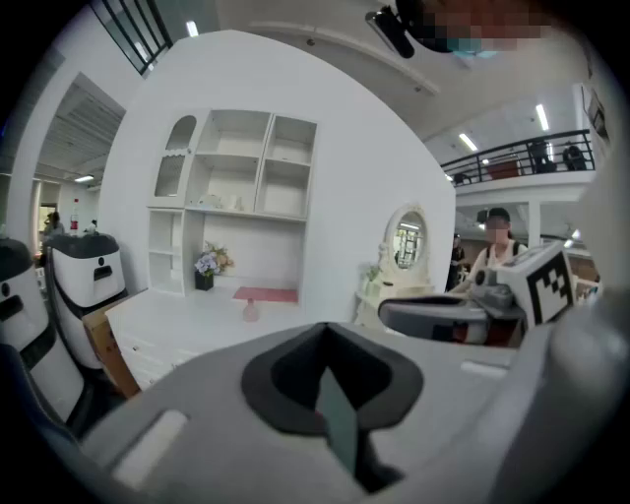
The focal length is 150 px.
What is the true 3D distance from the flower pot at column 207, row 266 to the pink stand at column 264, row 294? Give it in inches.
Best guess: 15.4 in.

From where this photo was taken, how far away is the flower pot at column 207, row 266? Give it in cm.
The depth is 74.5 cm.

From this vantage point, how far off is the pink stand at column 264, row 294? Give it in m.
It's about 0.911 m away.

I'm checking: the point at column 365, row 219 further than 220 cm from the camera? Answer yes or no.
no

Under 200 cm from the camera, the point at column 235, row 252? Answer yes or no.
yes

